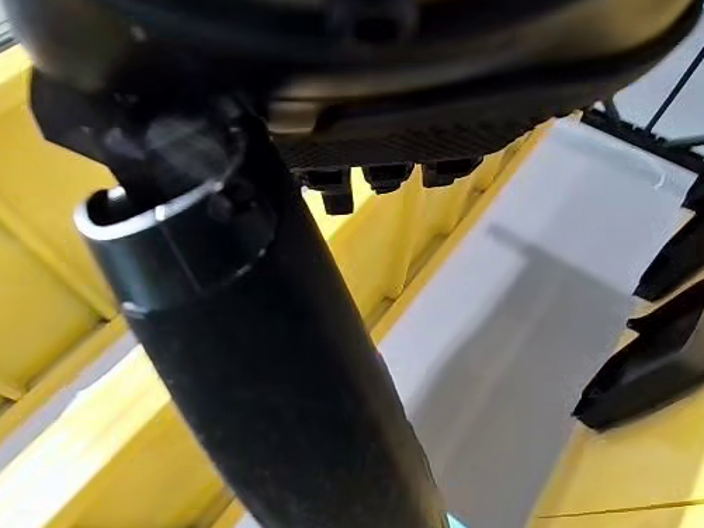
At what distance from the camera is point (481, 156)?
0.080 m

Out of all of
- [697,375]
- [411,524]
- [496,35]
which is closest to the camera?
[496,35]

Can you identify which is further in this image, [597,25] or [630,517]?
[630,517]

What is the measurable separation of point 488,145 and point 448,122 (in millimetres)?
12

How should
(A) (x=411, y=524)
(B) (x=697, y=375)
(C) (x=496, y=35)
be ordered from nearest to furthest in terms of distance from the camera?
(C) (x=496, y=35), (A) (x=411, y=524), (B) (x=697, y=375)

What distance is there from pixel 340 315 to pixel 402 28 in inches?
1.49

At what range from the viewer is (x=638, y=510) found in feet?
1.307

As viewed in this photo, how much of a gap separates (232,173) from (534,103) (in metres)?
0.044

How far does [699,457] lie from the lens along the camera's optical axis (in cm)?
36.7

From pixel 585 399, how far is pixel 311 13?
66.4cm

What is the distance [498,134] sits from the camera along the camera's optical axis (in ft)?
0.230

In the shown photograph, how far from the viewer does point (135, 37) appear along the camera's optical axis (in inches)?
1.89

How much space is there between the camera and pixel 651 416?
0.491m

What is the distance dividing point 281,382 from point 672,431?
518 mm

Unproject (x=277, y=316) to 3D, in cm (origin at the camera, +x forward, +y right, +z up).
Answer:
(5.6, -1.0, -0.7)

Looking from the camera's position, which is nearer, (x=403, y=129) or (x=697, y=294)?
(x=403, y=129)

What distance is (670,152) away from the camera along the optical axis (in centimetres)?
91.7

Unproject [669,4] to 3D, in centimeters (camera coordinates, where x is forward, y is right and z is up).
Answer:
(5.3, 3.8, 3.1)

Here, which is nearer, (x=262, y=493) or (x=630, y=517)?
(x=262, y=493)

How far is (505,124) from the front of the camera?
6.7 centimetres

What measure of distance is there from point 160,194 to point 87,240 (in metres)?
0.011

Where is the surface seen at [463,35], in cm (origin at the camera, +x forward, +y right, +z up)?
(5.3, 1.3, 2.8)

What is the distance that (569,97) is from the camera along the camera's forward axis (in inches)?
2.43
